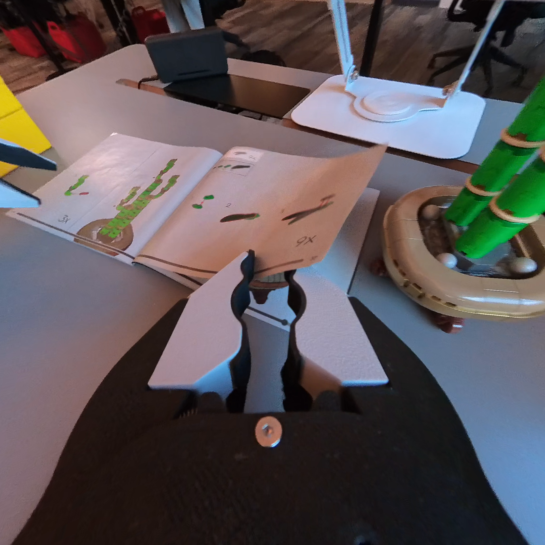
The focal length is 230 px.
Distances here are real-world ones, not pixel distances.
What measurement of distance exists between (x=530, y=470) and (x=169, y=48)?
63.2 centimetres

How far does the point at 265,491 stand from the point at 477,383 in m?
0.169

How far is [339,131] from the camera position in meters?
0.296

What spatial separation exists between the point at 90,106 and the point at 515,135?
565 mm

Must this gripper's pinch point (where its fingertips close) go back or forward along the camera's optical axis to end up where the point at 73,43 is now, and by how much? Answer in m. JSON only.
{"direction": "forward", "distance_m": 2.278}

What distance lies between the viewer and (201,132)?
32.5 centimetres

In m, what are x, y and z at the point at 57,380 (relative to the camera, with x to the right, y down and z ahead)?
(-0.155, 0.078, 0.165)

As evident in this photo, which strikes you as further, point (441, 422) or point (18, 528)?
point (18, 528)

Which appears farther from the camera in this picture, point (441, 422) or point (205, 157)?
point (205, 157)

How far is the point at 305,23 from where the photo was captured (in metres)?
2.867

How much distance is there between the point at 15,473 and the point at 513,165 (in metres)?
0.321

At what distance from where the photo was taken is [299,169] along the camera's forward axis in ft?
0.857

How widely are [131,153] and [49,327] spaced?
24.1cm

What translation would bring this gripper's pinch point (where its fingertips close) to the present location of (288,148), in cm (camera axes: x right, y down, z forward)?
(2.2, -14.5, 13.7)

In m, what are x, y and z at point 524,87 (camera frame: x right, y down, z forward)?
(1.816, -1.331, 1.649)

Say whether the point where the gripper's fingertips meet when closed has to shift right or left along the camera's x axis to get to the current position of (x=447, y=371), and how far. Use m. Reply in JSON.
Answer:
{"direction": "right", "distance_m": 0.116}

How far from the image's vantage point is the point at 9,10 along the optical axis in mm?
2639

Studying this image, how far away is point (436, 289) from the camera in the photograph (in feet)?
0.415

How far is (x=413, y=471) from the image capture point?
0.044 metres

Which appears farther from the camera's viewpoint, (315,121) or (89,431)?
(315,121)

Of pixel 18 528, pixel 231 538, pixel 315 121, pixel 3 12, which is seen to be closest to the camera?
pixel 231 538

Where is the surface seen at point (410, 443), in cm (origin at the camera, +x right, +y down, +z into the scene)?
(2.9, 3.6, 4.8)

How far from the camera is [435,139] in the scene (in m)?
0.272

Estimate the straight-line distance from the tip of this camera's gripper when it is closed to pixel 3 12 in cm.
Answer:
500.4

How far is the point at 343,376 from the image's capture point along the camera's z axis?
0.065 metres

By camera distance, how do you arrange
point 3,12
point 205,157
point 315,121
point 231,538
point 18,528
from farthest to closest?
1. point 3,12
2. point 315,121
3. point 205,157
4. point 18,528
5. point 231,538

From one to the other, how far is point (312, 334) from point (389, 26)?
397.2cm
